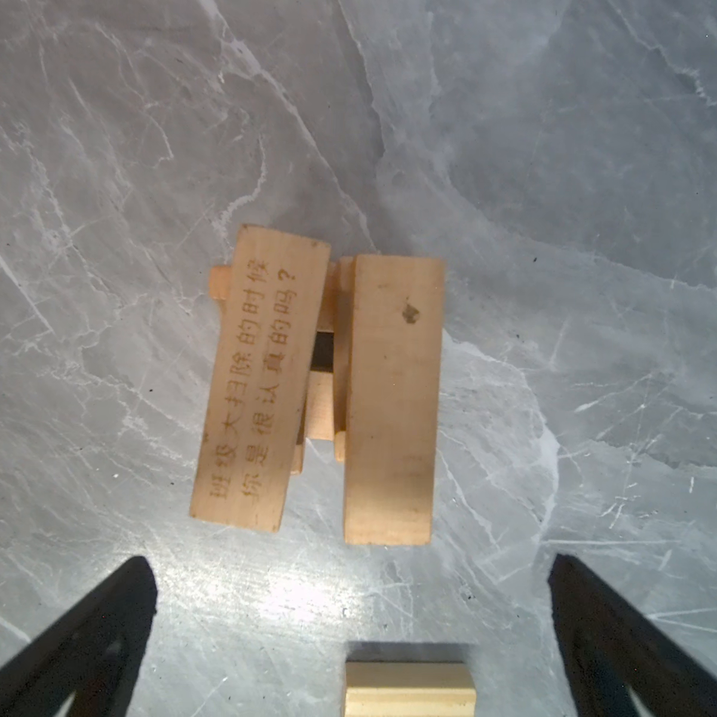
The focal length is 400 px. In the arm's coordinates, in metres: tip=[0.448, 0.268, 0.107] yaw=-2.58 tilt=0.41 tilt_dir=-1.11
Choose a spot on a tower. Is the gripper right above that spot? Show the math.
Tower: pixel (389, 400)
Spot straight below the gripper: (344, 537)
Gap right in the image ≈ 0.013 m
Gap up in the image ≈ 0.036 m
Image right, in the arm's axes = (cos(yaw), sin(yaw)) = (cos(-2.58), sin(-2.58)) = (-0.846, -0.533)
Image up, in the arm's axes = (-sin(yaw), cos(yaw)) = (0.533, -0.846)
Move = gap right × image right + gap up × image up = 0.013 × (-0.846, -0.533) + 0.036 × (0.533, -0.846) = (0.008, -0.037) m
Target = tip + move = (0.448, 0.268) + (0.008, -0.037) = (0.456, 0.231) m
Distance to move = √(0.008² + (-0.037)²) = 0.038 m
Lined up (within 0.02 m)? 0.038 ≥ 0.02, so no
